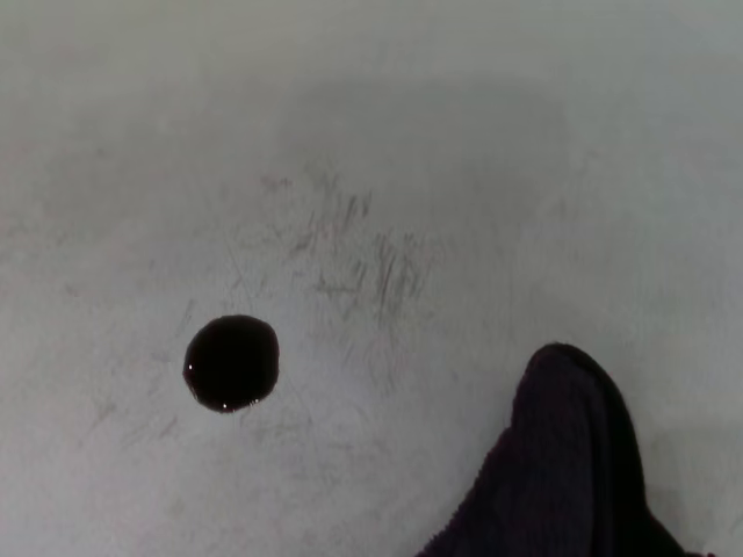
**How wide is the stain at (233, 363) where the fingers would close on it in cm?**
3.0 cm

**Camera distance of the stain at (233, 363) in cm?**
22.7 cm

